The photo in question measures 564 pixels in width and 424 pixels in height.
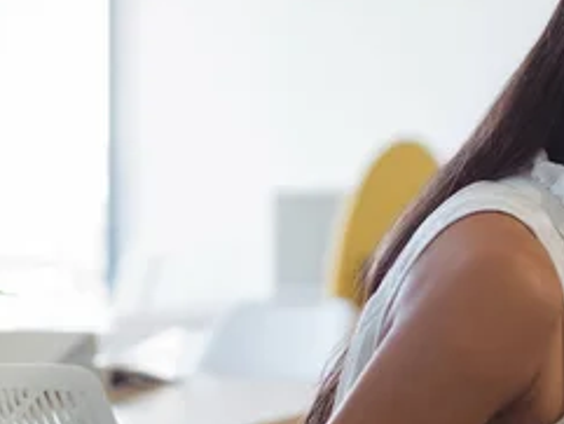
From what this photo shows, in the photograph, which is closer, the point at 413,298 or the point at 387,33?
the point at 413,298

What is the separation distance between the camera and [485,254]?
1053mm

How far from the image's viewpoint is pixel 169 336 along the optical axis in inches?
276

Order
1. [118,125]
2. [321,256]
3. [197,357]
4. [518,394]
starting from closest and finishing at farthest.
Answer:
[518,394] → [197,357] → [321,256] → [118,125]

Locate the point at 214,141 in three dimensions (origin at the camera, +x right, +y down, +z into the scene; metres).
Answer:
(-0.32, -0.33, 6.83)

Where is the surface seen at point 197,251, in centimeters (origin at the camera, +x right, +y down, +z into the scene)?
(-39, 19, 686)

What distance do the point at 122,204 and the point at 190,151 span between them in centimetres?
49

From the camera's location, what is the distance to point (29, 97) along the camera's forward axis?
6.56 metres

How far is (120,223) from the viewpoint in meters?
7.14

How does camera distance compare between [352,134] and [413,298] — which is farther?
[352,134]

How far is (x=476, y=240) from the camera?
1072mm

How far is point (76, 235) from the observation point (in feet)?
22.6

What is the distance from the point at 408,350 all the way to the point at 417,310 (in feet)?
0.11

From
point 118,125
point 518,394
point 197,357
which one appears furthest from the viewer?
point 118,125

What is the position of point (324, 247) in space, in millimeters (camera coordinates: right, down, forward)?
(172, 143, 5910)

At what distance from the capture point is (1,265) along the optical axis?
644 centimetres

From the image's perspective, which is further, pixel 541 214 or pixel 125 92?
pixel 125 92

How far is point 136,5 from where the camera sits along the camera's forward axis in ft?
23.2

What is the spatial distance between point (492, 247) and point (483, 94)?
16.5 feet

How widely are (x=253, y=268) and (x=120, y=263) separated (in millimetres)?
661

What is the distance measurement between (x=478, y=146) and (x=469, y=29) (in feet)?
16.0

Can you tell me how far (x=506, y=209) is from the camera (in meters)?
1.11

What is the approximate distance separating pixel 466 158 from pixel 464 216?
0.49ft
